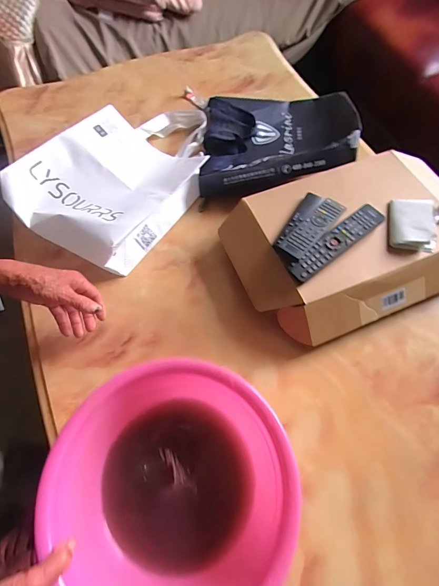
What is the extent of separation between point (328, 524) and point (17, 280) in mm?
579

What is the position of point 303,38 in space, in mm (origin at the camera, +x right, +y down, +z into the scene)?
(370, -1115, 1395)

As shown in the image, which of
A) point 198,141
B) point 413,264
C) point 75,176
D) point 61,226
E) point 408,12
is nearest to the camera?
point 413,264

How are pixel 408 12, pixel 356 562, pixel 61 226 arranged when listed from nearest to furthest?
pixel 356 562 → pixel 61 226 → pixel 408 12

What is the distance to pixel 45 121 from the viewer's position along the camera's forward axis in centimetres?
88.5

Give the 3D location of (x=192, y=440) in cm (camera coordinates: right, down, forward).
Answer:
(-4.4, 23.9, 51.6)

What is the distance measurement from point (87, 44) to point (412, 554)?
1.690 meters

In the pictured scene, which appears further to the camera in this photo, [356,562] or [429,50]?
[429,50]

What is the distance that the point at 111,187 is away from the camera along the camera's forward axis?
721 mm

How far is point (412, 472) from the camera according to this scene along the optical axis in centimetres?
49.9

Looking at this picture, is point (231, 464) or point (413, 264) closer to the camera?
point (231, 464)

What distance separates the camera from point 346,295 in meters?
0.549

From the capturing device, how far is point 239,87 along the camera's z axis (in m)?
0.931

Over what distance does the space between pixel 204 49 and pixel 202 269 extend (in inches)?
29.64

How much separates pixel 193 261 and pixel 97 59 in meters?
1.125

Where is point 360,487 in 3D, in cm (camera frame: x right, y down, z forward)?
(21.9, 30.2, 49.5)

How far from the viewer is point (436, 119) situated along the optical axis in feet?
3.586

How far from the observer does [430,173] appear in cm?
66.0

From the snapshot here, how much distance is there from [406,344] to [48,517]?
1.986 feet

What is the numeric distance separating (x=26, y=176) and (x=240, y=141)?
19.37 inches

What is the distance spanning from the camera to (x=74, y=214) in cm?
64.0

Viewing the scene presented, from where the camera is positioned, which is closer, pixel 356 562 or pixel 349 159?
pixel 356 562

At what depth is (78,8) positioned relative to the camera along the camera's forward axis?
1.212m
